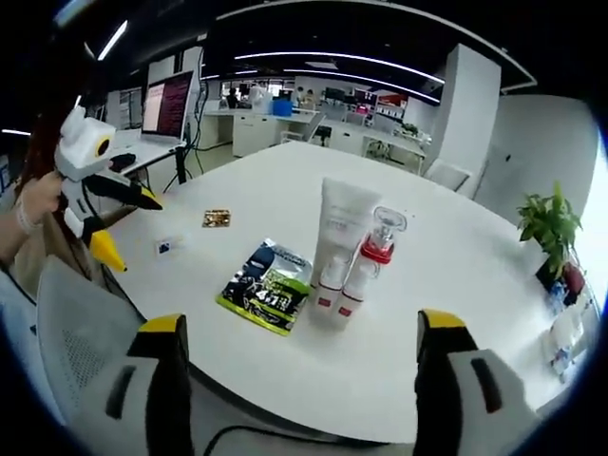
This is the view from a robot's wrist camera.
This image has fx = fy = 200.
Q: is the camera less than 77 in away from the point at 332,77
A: no
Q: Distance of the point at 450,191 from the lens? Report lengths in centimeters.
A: 91.1
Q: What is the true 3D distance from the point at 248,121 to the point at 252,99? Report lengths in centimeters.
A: 48.1
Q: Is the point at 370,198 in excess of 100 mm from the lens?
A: yes
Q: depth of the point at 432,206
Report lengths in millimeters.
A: 664
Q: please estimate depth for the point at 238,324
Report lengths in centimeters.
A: 24.3
